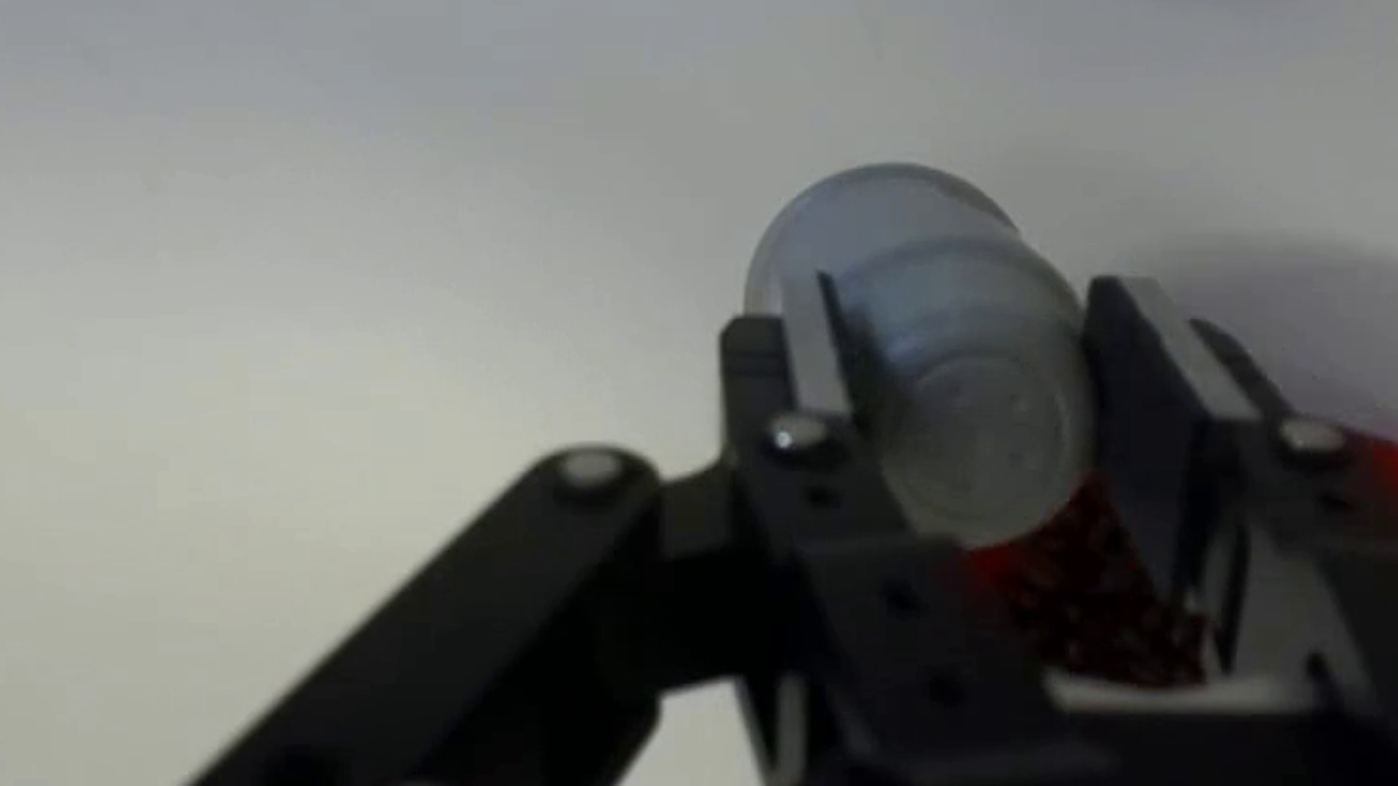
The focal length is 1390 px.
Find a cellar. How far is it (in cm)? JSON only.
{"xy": [943, 308], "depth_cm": 16.1}
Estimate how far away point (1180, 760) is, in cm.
9.1
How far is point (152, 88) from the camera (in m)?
0.396
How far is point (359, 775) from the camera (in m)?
0.087
